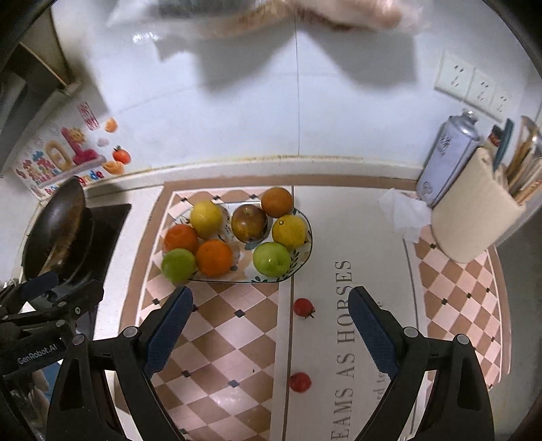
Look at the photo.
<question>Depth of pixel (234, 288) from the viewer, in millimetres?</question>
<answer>Roughly 337 millimetres from the viewpoint.</answer>
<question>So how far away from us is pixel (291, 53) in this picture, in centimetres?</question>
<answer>That's 23.5 centimetres.</answer>
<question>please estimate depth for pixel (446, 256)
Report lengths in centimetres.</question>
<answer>Around 31.7 centimetres.</answer>
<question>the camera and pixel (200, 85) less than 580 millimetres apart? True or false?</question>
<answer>true</answer>
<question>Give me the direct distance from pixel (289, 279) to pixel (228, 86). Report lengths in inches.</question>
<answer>It's about 13.5 inches.</answer>
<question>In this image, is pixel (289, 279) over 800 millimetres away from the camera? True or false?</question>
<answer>false</answer>
